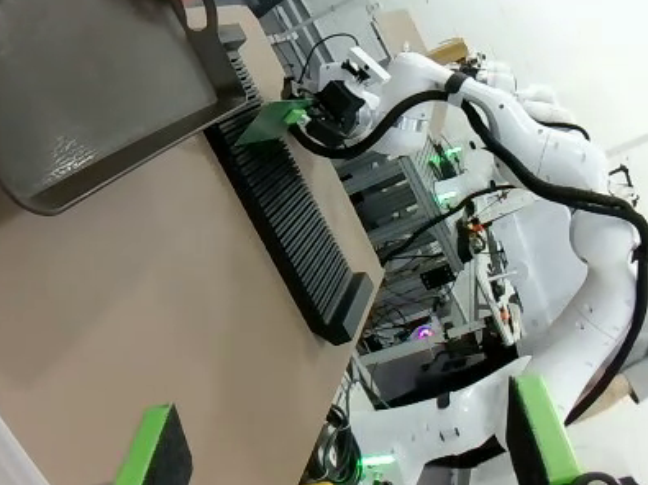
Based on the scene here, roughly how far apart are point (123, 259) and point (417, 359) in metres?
3.29

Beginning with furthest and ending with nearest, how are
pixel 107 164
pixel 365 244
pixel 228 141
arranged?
pixel 365 244 → pixel 228 141 → pixel 107 164

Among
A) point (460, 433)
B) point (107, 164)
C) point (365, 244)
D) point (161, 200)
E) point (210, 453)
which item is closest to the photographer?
point (107, 164)

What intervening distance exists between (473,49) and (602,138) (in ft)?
3.75

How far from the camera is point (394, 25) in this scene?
2.58 metres

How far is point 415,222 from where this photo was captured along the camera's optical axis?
105.12 inches

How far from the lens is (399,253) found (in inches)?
111.53

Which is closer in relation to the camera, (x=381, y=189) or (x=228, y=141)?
(x=228, y=141)

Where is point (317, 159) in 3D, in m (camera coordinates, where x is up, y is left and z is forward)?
(0.150, 0.011, 1.073)

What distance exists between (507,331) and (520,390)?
110.45 inches

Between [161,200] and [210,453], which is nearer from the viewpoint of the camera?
[210,453]

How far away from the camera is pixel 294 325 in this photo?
2.626ft

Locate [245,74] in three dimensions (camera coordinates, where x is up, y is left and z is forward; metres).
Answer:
(0.263, 0.121, 0.901)

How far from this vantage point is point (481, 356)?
3.57m

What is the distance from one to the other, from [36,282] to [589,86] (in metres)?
4.16

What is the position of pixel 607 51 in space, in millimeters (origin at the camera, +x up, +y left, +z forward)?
(1321, -2001, 3705)

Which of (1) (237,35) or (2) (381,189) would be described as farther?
(2) (381,189)

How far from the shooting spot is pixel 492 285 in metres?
2.70

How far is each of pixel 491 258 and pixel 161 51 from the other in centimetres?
244.1

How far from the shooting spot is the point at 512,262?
8.873 feet

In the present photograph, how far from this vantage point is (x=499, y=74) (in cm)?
253.7

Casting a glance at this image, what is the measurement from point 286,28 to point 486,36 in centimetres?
138.7

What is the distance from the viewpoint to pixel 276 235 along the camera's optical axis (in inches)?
31.46
